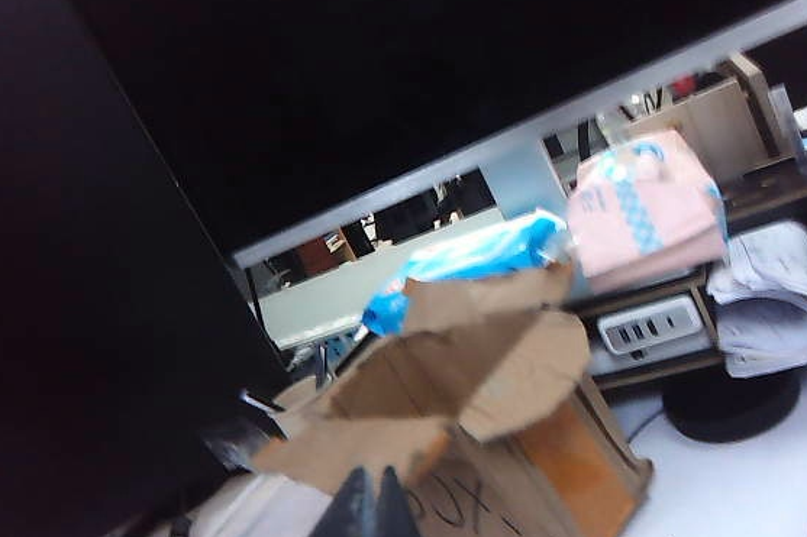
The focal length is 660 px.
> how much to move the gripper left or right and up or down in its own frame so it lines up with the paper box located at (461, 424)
right by 1.7 cm, down by 21.8 cm
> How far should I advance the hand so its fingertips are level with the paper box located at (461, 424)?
20.1 cm
